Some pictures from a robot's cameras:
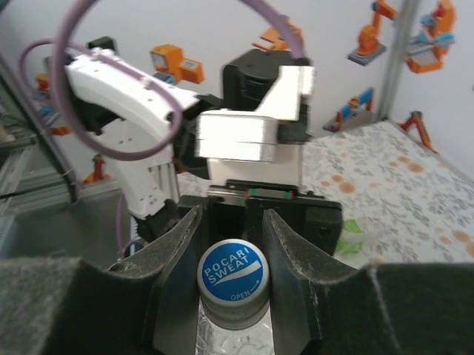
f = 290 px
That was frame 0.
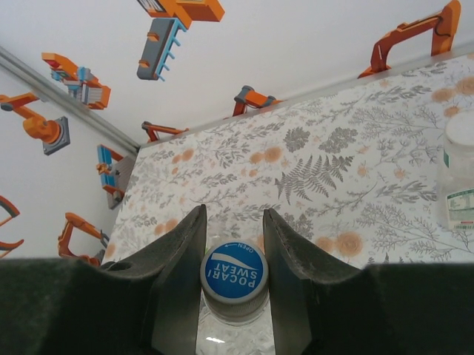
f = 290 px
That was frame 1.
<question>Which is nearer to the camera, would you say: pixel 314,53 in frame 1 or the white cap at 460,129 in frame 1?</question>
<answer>Closer: the white cap at 460,129 in frame 1</answer>
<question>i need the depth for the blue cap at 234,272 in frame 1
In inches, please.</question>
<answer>Somewhere near 4.7 inches.</answer>
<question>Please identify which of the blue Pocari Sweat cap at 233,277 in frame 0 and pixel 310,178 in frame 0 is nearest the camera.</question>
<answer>I'd say the blue Pocari Sweat cap at 233,277 in frame 0.</answer>
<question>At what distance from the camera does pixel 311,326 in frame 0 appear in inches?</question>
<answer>I'd say 2.4 inches.</answer>
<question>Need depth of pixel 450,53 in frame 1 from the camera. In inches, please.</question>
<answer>Close to 20.9 inches.</answer>
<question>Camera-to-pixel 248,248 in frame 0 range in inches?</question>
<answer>4.7 inches or so.</answer>
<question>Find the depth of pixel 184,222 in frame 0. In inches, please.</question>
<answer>I'd estimate 4.7 inches.</answer>
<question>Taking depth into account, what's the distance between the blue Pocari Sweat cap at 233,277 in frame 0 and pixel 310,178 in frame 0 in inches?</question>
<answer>Close to 28.2 inches.</answer>
